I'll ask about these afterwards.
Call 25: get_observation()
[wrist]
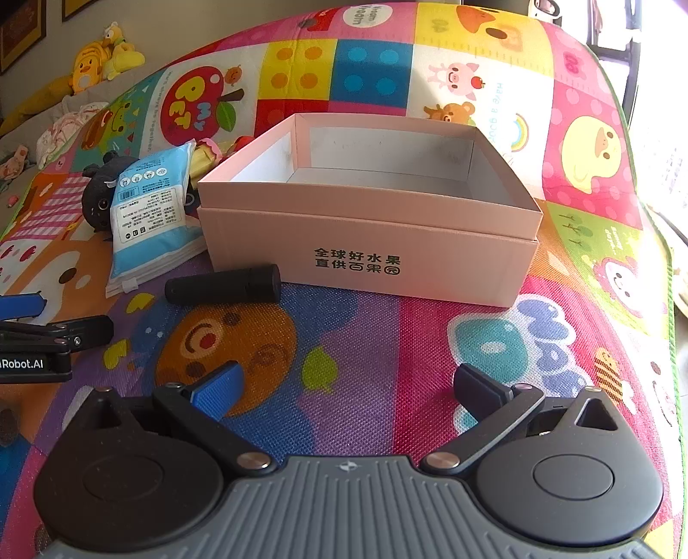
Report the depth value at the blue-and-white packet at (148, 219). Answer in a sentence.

The blue-and-white packet at (148, 219) appears at a camera distance of 19.5cm.

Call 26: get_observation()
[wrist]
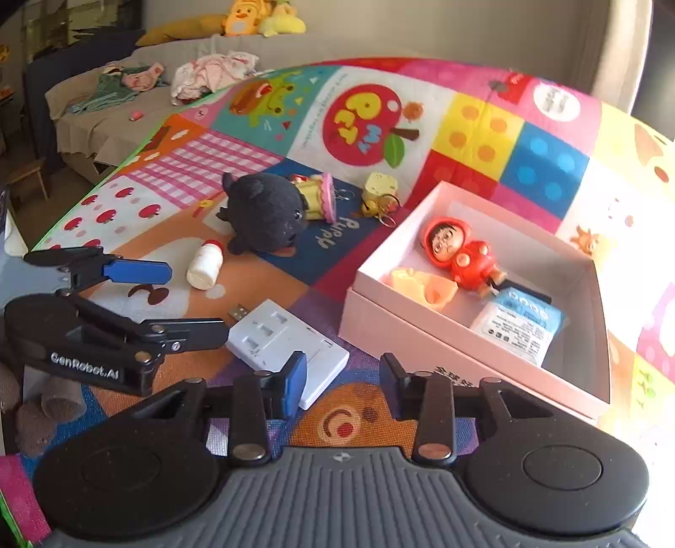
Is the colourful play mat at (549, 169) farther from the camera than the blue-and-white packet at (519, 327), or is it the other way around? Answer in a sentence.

Between the colourful play mat at (549, 169) and the blue-and-white packet at (519, 327), the one lying at greater depth is the colourful play mat.

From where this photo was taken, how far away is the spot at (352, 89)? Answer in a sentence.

Judging by eye, the spot at (352, 89) is 40.9cm from the camera.

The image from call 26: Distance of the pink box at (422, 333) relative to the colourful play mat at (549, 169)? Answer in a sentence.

The Euclidean distance from the colourful play mat at (549, 169) to the pink box at (422, 333) measures 30.3cm.

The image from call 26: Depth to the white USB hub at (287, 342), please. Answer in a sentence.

The white USB hub at (287, 342) appears at a camera distance of 21.1cm.

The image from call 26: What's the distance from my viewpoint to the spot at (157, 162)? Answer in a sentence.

The distance between the lens and the spot at (157, 162) is 43.4cm.

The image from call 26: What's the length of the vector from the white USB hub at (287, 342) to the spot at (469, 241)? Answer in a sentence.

The real-world distance between the white USB hub at (287, 342) and the spot at (469, 241) is approximately 19.4cm.

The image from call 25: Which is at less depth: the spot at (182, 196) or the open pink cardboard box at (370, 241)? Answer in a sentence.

Comparing the spot at (182, 196) and the open pink cardboard box at (370, 241), the smaller distance from the camera belongs to the open pink cardboard box at (370, 241).

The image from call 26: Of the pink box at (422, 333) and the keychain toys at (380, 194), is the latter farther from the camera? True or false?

True

